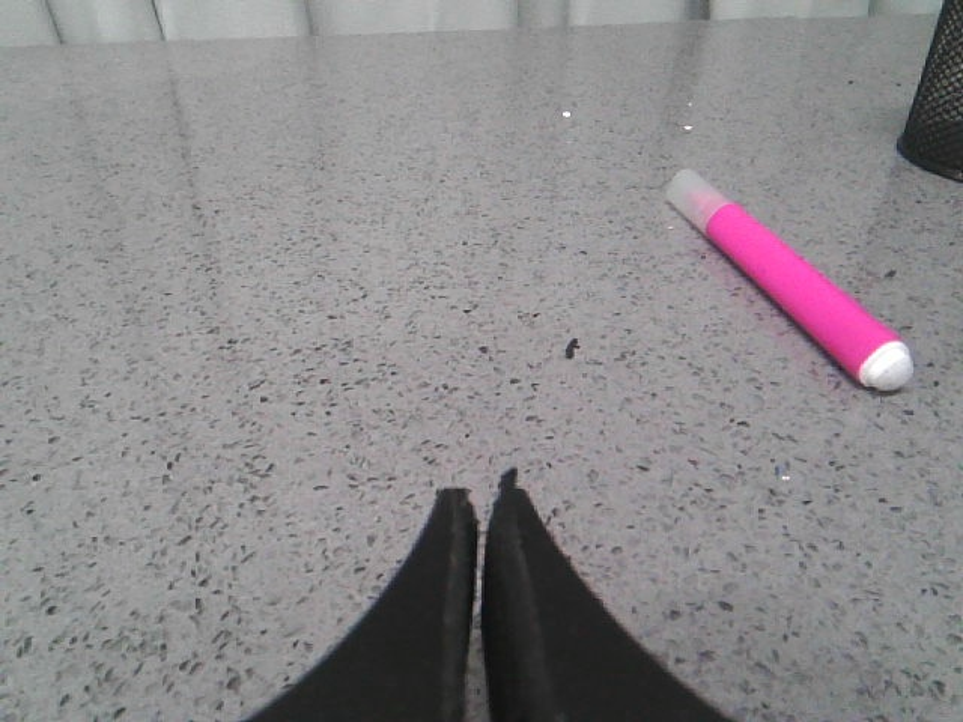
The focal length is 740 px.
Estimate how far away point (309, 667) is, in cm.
14.8
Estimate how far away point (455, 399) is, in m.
0.213
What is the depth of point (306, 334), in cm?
24.1
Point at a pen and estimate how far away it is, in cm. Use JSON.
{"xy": [861, 342], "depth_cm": 20.9}
